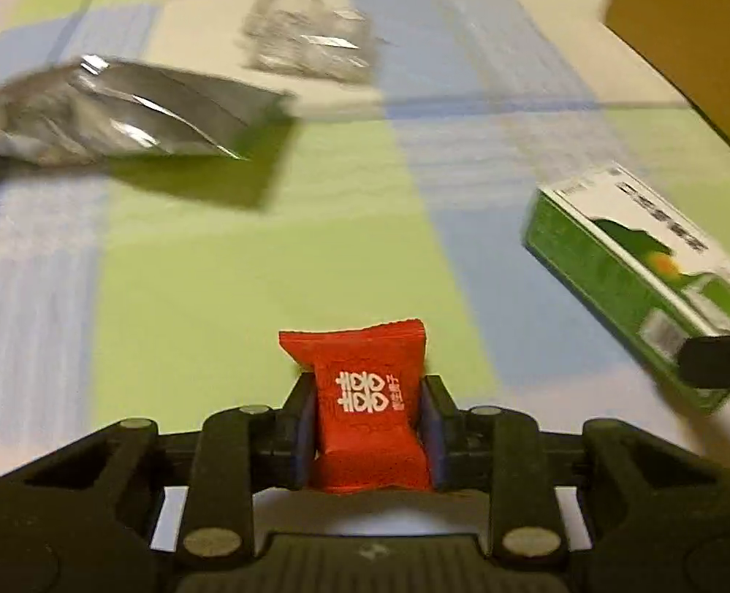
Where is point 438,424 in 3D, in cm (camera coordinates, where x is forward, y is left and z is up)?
(11.6, -1.6, -2.8)

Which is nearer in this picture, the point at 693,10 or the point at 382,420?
the point at 382,420

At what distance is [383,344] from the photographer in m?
0.161

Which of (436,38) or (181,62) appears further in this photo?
(436,38)

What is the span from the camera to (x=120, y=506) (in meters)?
0.070

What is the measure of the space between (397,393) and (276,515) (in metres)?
0.061

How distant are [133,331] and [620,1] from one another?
424mm

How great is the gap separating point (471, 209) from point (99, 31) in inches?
11.81

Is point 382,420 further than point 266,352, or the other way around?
point 266,352

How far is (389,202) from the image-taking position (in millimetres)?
251

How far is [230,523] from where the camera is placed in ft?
0.223

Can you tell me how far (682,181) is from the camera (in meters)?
0.281

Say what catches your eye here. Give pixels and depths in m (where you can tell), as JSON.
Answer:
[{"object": "crumpled silver foil pouch", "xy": [114, 119], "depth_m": 0.207}, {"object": "clear plastic bag", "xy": [311, 39]}, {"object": "small red candy packet", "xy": [366, 404], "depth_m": 0.143}]

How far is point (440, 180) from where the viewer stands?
0.863 ft

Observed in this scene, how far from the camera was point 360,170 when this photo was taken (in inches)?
10.35

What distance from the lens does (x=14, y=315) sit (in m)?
0.199

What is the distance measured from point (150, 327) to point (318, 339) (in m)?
0.081

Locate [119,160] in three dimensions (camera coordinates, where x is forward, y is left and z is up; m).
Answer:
(0.257, 0.128, 0.069)
